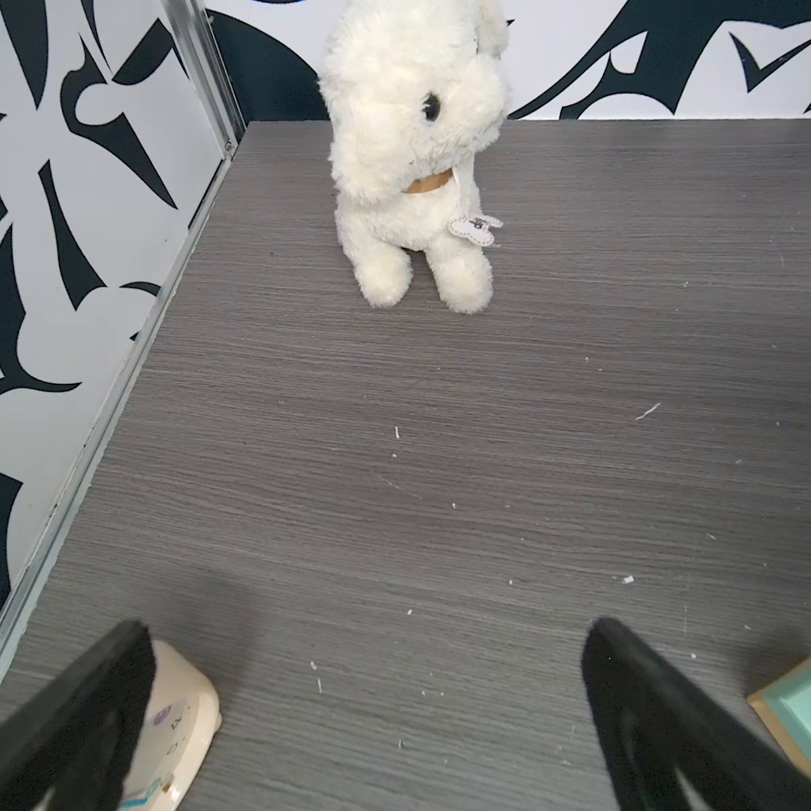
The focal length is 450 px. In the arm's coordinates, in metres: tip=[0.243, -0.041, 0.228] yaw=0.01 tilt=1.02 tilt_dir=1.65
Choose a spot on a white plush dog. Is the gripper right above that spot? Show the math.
White plush dog: pixel (411, 82)
Going straight down, the gripper lands at: (399, 673)
Error right in the picture ≈ 0.028 m
Error up in the picture ≈ 0.260 m
Picture right, in the arm's axes = (cos(yaw), sin(yaw)) = (cos(0.01), sin(0.01)) = (1.000, 0.010)
Picture up, in the arm's axes = (-sin(yaw), cos(yaw)) = (-0.010, 1.000)
Move = error right · picture right + error up · picture up = 0.028 · (1.000, 0.010) + 0.260 · (-0.010, 1.000) = (0.025, 0.260) m
New position = tip + move = (0.243, -0.041) + (0.025, 0.260) = (0.268, 0.219) m
Length of the move = √(0.025² + 0.260²) = 0.261 m
Lined up (within 0.02 m)? 0.261 ≥ 0.02, so no
